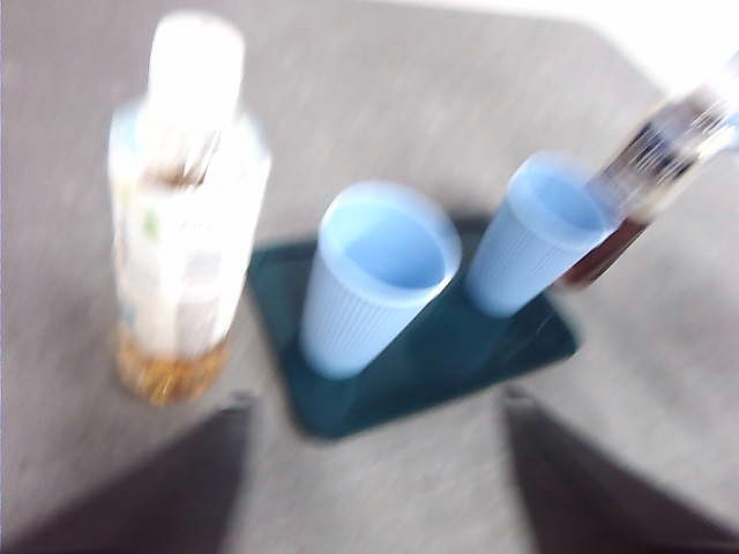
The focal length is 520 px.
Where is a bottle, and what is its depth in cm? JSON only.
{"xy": [188, 155], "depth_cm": 19.6}
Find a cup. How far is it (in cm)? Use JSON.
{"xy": [388, 253], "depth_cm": 35.8}
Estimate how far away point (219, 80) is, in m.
0.181
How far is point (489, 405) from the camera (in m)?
0.420
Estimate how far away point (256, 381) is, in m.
0.368
